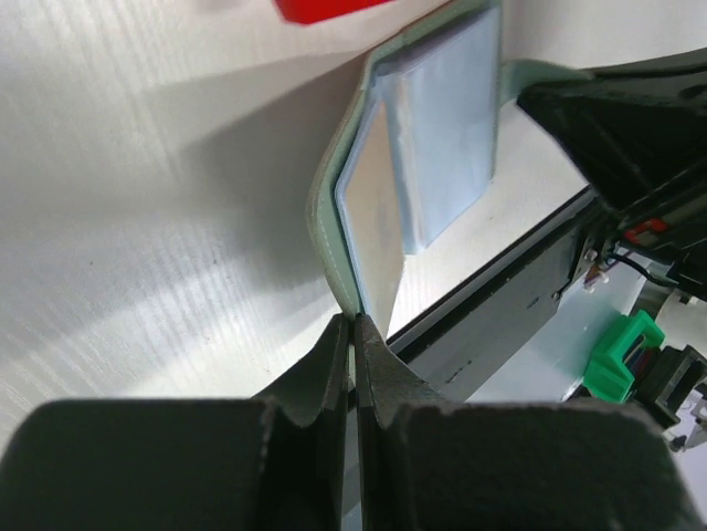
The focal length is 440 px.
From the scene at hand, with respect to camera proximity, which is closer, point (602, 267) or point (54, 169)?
point (54, 169)

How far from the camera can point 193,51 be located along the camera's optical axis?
4.49 inches

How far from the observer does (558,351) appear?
61.8cm

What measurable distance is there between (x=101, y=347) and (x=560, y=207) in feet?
1.15

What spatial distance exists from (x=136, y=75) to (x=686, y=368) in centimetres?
99.1

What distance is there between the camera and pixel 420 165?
0.605 feet

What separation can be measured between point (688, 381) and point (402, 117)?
92.0 cm

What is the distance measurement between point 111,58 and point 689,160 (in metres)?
0.21

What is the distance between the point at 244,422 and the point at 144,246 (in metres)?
0.12

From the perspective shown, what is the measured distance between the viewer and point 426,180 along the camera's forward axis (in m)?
0.19

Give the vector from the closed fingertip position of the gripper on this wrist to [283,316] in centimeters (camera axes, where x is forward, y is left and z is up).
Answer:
(4.1, 3.1, -0.4)

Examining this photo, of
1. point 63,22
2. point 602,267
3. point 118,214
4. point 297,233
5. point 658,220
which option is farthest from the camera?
point 602,267

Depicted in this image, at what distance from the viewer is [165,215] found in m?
0.13

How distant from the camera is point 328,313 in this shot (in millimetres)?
213

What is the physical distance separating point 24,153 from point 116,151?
20 mm

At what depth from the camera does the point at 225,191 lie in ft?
0.46

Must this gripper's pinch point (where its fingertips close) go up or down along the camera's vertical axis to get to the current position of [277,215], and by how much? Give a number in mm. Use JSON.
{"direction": "up", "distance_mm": 37}

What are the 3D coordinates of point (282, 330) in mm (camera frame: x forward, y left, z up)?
(195, 34, -27)

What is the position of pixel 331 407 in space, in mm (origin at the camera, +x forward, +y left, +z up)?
(72, 4, -23)

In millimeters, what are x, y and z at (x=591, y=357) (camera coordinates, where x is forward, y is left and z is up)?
(836, -459, -173)

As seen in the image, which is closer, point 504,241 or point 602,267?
point 504,241

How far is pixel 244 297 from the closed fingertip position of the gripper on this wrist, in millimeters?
47

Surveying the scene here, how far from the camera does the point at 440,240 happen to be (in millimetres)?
248

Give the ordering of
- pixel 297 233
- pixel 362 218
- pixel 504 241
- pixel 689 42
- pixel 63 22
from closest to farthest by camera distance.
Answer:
1. pixel 63 22
2. pixel 362 218
3. pixel 297 233
4. pixel 504 241
5. pixel 689 42

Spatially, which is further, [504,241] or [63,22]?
[504,241]

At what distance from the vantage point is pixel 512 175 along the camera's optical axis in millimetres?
269

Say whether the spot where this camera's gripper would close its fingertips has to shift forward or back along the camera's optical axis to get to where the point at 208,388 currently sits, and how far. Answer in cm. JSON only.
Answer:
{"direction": "forward", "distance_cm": 3.1}
